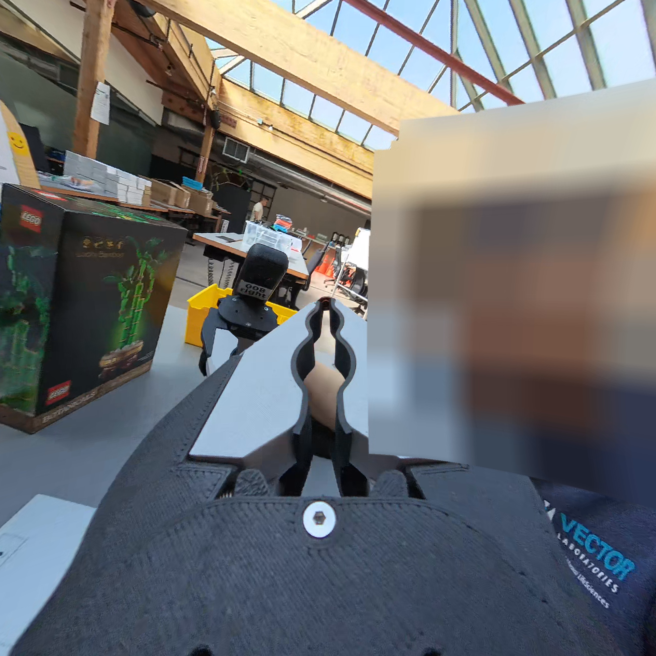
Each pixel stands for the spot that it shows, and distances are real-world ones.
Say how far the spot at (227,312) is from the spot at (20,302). ~19.5 centimeters
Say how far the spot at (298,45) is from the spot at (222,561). ~502.0 centimeters
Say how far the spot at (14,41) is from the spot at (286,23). ~365.7 centimeters
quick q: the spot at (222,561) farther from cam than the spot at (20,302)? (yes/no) No
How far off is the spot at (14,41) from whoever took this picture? ~365.4 centimeters
